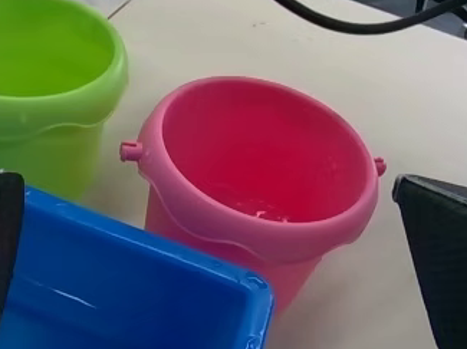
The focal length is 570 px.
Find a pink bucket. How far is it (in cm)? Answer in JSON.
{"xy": [262, 203], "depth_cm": 34.0}
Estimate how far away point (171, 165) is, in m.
0.253
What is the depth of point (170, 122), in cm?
28.4
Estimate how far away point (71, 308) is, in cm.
26.5
